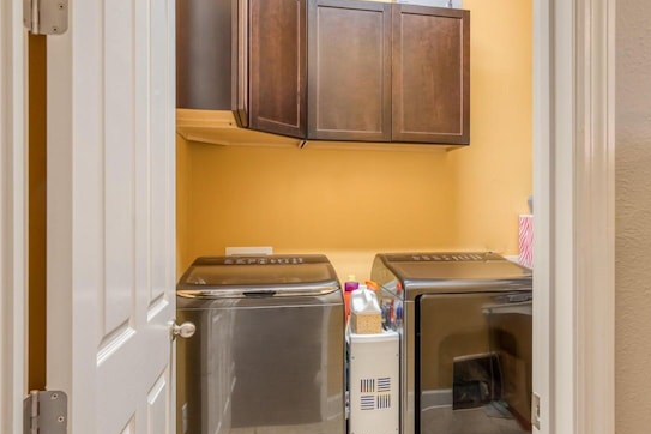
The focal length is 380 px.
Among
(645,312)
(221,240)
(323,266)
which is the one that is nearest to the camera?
(645,312)

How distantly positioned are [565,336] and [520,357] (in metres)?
1.10

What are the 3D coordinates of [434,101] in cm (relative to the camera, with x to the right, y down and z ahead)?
(56, -60, 194)

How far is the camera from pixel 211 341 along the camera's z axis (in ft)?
4.70

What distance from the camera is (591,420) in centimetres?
59

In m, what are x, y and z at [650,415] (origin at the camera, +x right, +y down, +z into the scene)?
(0.56, 0.34, 0.63)

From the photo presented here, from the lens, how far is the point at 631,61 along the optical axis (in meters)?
0.62

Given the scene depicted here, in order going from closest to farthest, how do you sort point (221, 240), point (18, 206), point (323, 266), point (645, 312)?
point (18, 206) → point (645, 312) → point (323, 266) → point (221, 240)

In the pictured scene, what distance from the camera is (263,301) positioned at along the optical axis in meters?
1.47

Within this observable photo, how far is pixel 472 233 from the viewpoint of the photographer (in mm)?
2325

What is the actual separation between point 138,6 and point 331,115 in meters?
1.08

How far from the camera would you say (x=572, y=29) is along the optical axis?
606 mm

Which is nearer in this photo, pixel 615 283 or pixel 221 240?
pixel 615 283

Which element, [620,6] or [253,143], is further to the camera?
[253,143]

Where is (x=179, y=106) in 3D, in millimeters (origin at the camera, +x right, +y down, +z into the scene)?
(-575, -437, 1517)

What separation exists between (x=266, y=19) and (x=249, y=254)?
1.18 meters

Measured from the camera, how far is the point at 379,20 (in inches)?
74.5

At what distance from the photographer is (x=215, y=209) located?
83.8 inches

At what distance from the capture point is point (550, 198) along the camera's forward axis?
25.9 inches

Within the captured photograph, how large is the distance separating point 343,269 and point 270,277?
725 millimetres

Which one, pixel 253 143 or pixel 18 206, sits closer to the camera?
pixel 18 206

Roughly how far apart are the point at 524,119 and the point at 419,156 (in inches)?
28.7

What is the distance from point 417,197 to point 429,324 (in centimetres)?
95
